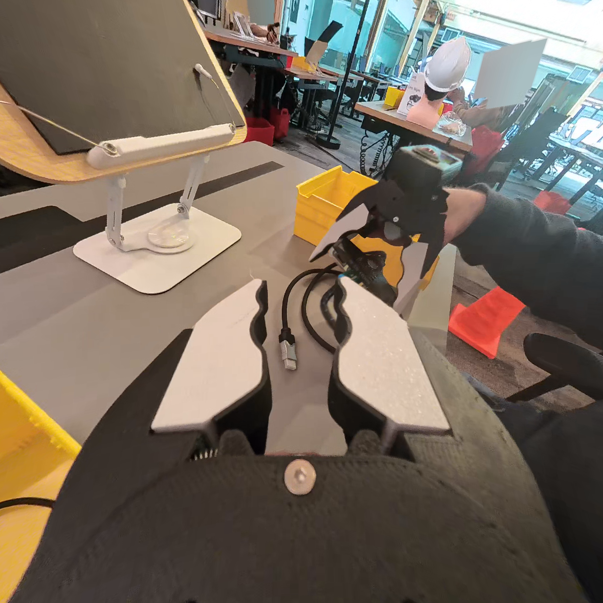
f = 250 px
Query: Find the depth of the board at pixel x=107, y=75. Report lengths in inches. Tell me briefly.
Result: The distance from the camera to the board at pixel x=107, y=75 is 10.4in.
Query: Find the depth of the grey table at pixel x=81, y=326. Report lengths in inches. Tell me briefly.
Result: The distance from the camera to the grey table at pixel x=81, y=326 is 11.9in.
Query: Find the depth of the yellow bin at pixel x=323, y=209. Report lengths in inches. Tell me briefly.
Result: The distance from the camera to the yellow bin at pixel x=323, y=209 is 18.4in.
Query: Find the depth of the loose grey plug at pixel x=287, y=350. Report lengths in inches. Tell me briefly.
Result: The distance from the camera to the loose grey plug at pixel x=287, y=350 is 12.9in.
Query: Find the depth of the spot at x=599, y=73. Report lengths in inches. Tell me briefly.
Result: The distance from the camera to the spot at x=599, y=73 is 169.2in.
Query: Find the depth of the spot at x=562, y=377. Report lengths in inches. Tell me briefly.
Result: The distance from the camera to the spot at x=562, y=377 is 13.7in.
Query: Is the white stand at pixel x=156, y=241 nearer the camera than the spot at x=586, y=477 is?
Result: No.
